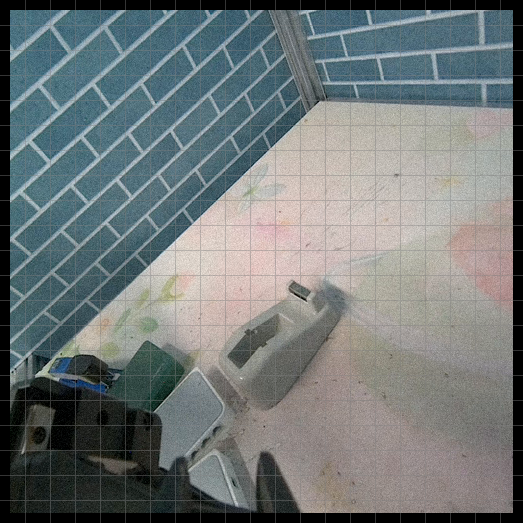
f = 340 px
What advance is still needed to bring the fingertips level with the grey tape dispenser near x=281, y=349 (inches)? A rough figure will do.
7 inches
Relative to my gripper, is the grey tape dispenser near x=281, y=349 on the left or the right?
right
